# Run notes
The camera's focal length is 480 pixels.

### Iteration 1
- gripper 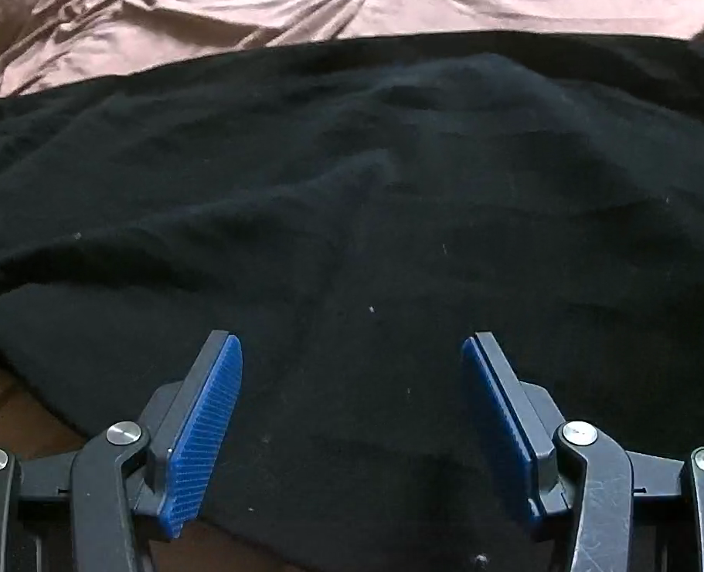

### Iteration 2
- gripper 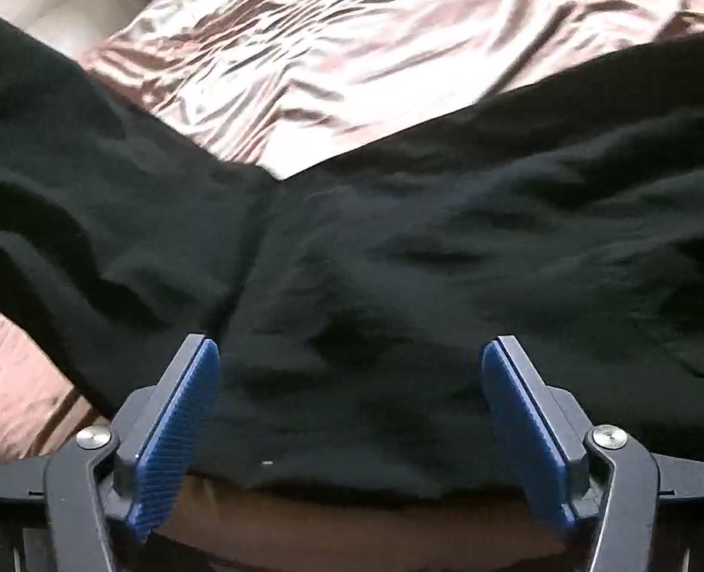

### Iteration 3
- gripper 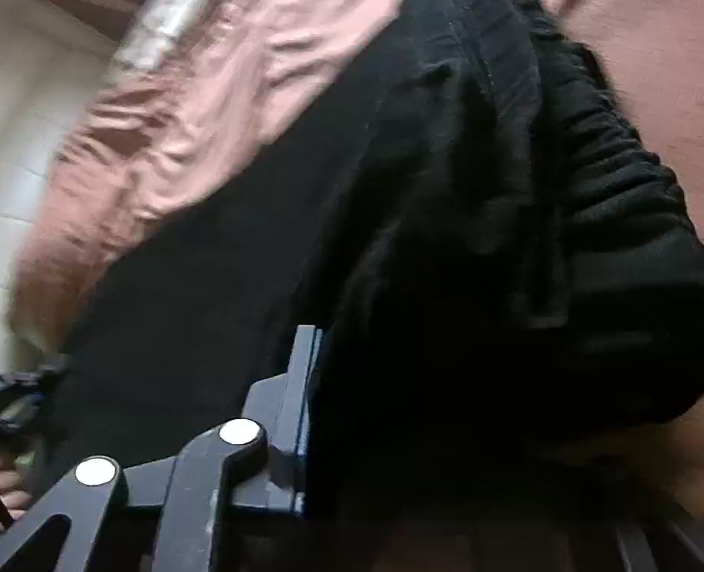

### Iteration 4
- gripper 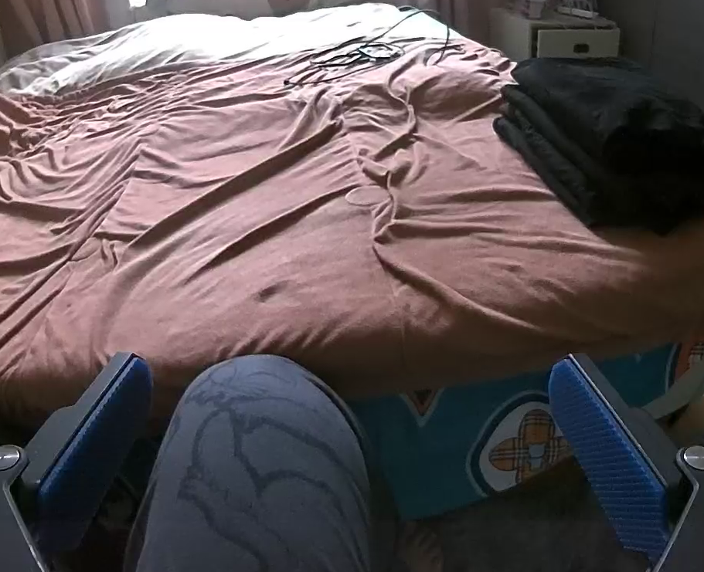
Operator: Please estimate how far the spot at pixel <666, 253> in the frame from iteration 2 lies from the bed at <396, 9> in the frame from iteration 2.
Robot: 44.4 centimetres
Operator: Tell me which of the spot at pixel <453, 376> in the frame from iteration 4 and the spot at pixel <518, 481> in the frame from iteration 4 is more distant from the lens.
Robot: the spot at pixel <518, 481> in the frame from iteration 4
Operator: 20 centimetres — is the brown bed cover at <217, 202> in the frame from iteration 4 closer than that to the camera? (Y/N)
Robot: N
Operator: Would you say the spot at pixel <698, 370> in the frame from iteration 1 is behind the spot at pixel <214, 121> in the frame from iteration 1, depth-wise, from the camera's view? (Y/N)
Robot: N
